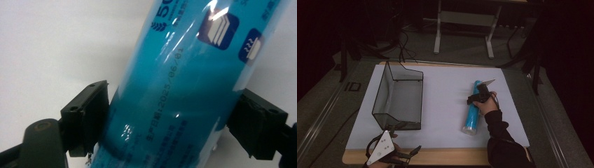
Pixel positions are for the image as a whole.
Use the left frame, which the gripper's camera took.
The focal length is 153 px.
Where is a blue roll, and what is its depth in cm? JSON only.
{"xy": [181, 87], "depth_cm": 5.7}
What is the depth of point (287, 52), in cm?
10.1
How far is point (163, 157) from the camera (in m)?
0.06
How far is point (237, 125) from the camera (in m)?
0.08
